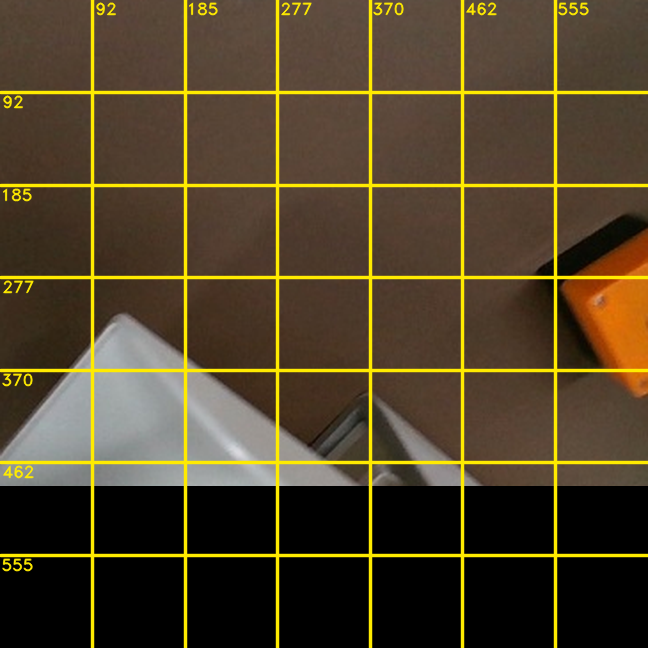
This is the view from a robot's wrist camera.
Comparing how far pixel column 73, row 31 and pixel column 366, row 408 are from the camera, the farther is pixel column 366, row 408.
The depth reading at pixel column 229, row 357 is 0.451m.
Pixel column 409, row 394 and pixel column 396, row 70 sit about 0.217m from each other.
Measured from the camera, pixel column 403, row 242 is 0.452m away.
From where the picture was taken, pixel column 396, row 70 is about 0.423m away.
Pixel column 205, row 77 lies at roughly 0.405m from the camera.
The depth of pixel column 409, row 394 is 0.480m.
